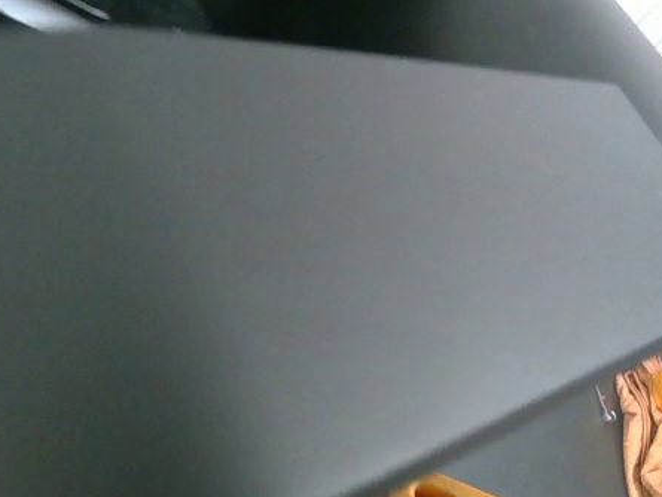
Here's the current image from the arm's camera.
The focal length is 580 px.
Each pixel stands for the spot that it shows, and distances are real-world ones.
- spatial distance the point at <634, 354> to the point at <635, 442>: 65.6 cm.
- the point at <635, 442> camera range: 59.3 cm.
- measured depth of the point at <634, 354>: 4.8 cm.
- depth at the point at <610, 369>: 4.6 cm.
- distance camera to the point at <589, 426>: 60.0 cm.
